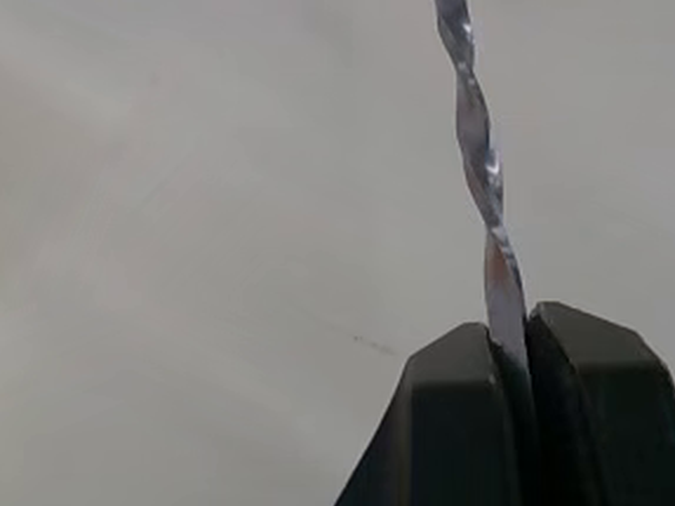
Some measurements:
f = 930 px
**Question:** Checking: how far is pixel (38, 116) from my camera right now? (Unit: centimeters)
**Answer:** Around 19.6 cm.

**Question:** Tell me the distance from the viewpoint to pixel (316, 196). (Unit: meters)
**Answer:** Around 0.189 m.

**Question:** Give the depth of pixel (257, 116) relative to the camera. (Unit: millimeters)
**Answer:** Around 198 mm.

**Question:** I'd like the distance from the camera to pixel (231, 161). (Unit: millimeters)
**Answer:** Around 192 mm.

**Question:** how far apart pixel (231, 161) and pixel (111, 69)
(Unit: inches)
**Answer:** Around 1.4 in.

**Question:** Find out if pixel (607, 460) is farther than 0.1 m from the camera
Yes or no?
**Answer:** No.

